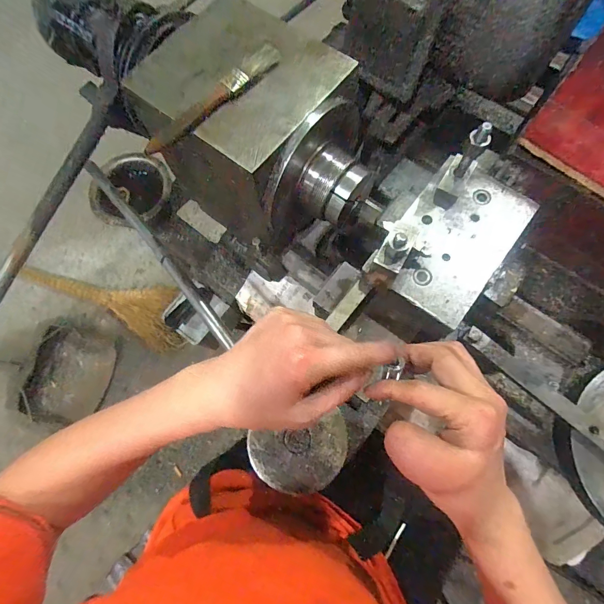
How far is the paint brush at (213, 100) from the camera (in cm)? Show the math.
Edges: (148, 155), (275, 48)
Real span across the view ~ 15.3 cm
Span in pixels = sqrt((275 - 148)**2 + (155 - 48)**2) = 166 px
Focal length ~ 360 px
Distance = focal length * real span / span in pixels = 360 * 15.3 / 166 = 33.2 cm
